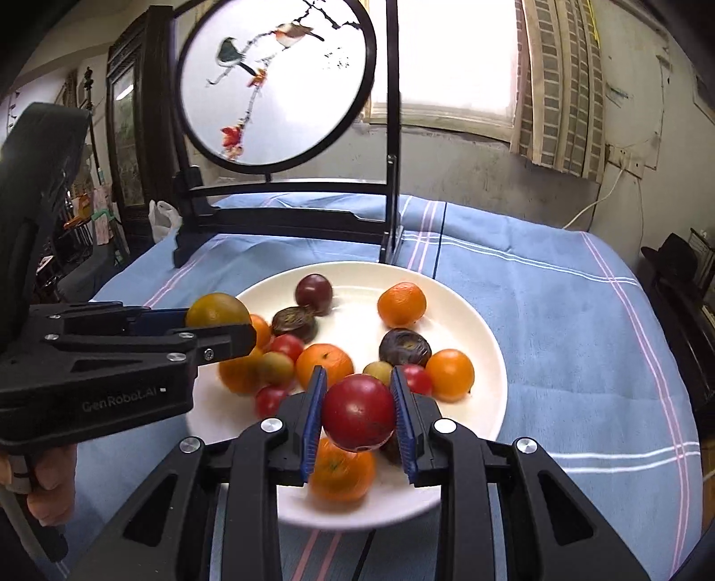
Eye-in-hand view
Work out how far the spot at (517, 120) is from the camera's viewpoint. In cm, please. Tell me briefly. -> Approximately 58.7cm.
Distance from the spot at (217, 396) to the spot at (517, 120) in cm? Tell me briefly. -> roughly 94.9cm
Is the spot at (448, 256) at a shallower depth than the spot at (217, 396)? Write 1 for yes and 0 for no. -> 0
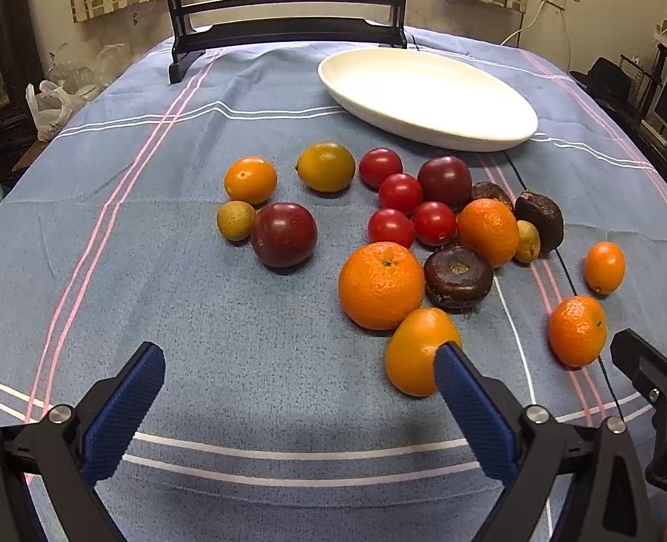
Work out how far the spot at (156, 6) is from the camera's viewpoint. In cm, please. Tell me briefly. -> Approximately 78.2cm.
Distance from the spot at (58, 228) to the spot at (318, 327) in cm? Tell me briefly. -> roughly 23.2cm
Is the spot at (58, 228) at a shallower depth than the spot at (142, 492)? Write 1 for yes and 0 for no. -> 0
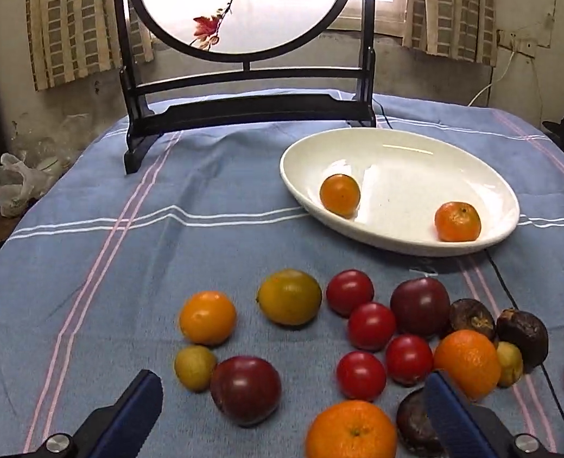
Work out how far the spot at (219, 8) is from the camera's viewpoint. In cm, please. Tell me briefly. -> Approximately 38.3cm.
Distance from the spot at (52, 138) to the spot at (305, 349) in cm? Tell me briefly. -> roughly 146.7cm
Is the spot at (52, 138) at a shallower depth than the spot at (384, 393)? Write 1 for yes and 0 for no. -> 0
